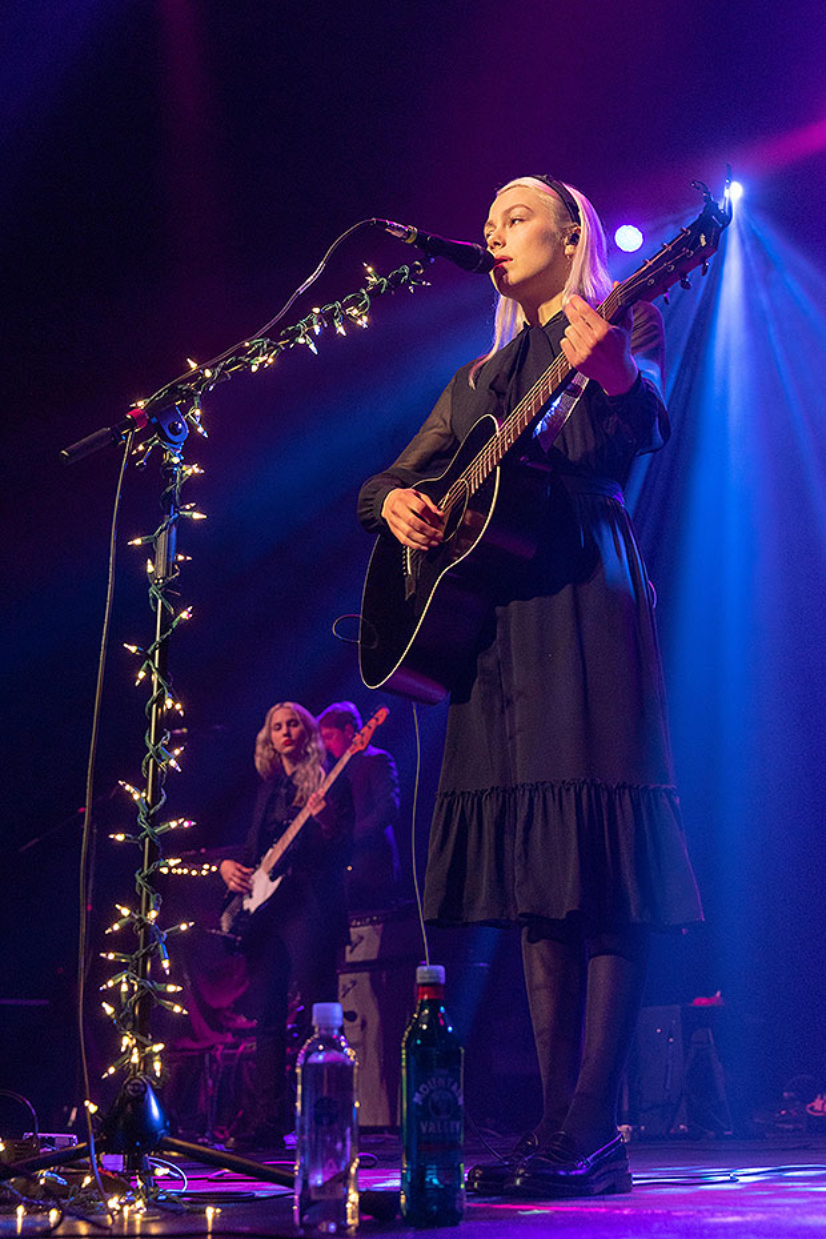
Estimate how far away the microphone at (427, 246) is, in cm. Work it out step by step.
Edges: (374, 225), (494, 258)
Physical size across the line of sight ≈ 26.0 cm
Size in the image = √((494 − 374)² + (258 − 225)²) = 124 px
Focal length ≈ 1130 px
Depth = focal length × physical size ÷ size in the image = 1130 × 26.0 ÷ 124 = 236.9 cm
